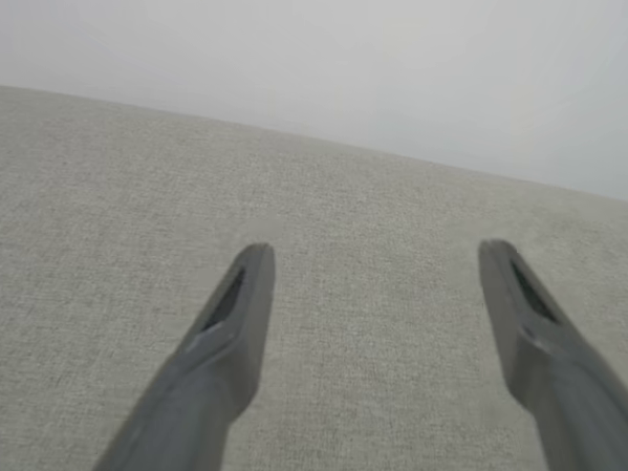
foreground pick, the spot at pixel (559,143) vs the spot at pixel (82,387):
the spot at pixel (82,387)
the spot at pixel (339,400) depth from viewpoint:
23.7 cm
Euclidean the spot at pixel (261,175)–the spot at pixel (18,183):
14.9 cm
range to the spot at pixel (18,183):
33.4 cm
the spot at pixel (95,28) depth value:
57.0 cm
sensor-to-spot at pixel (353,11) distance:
55.0 cm
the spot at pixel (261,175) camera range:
38.2 cm
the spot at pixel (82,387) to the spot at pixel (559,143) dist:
61.3 cm
